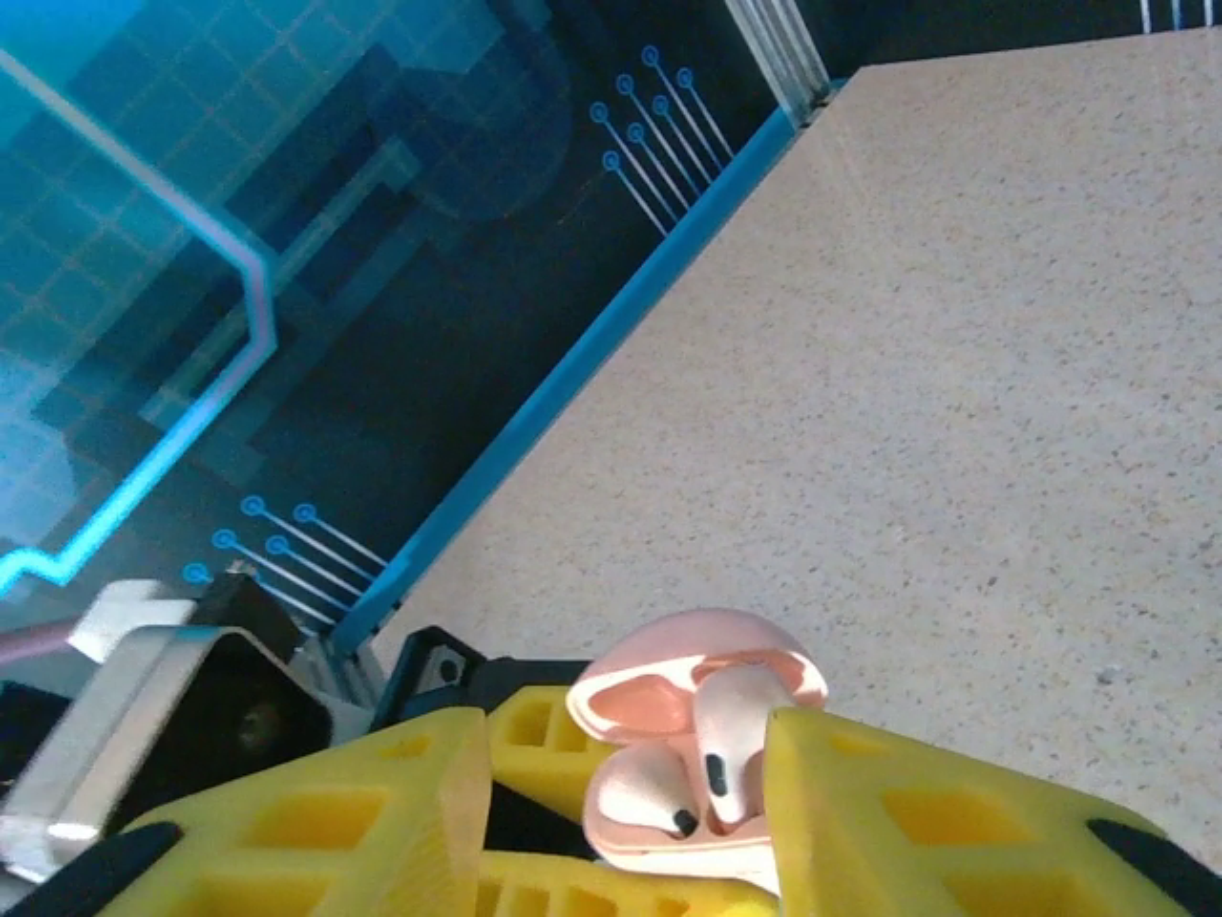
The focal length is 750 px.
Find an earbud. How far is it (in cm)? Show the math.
Position in the image: (736, 698)
Edges: (712, 806), (754, 665)
Span in the image = sqrt((754 - 712)^2 + (806 - 665)^2) = 147 px
Physical span: about 2.3 cm
Distance = focal length * physical span / span in the image = 750 * 2.3 / 147 = 11.7 cm
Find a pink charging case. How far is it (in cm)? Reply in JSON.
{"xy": [631, 698], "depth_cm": 13.4}
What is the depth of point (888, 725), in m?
0.352
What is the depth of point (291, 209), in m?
0.583
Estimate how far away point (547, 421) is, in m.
0.694
